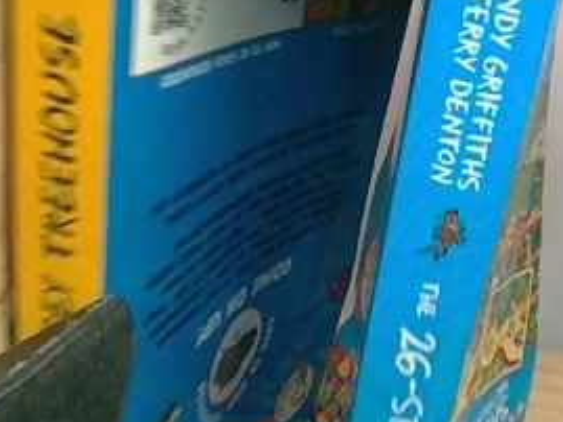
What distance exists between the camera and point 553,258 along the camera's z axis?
20.63 inches

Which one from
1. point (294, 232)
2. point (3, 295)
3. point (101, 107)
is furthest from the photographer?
point (294, 232)

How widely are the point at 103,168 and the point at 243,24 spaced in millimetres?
51

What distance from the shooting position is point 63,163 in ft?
0.53

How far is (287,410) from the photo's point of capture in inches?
11.59

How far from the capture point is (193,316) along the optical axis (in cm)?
20.7

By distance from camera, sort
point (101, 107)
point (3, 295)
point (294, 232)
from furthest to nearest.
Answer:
point (294, 232)
point (3, 295)
point (101, 107)

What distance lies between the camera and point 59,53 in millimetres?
152

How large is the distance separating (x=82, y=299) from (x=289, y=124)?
7.9 cm

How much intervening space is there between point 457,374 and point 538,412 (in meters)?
0.19

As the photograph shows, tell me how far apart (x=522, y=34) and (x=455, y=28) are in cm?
1.2

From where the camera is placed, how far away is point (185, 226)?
19.1cm

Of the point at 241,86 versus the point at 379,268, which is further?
the point at 241,86

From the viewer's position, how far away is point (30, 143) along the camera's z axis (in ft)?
0.53

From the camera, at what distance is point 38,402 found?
0.11 meters

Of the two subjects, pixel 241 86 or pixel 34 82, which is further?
pixel 241 86

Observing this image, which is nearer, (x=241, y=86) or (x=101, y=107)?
(x=101, y=107)

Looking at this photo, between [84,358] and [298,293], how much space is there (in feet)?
0.48

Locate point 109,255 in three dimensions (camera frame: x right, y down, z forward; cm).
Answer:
(-3.4, 0.9, 16.7)

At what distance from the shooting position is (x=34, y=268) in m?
0.17

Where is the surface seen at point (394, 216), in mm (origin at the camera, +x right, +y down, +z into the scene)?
(22, 1, 156)

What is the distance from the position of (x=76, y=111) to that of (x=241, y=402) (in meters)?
0.12

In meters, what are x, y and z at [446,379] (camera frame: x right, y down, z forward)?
(0.035, 0.035, 0.167)
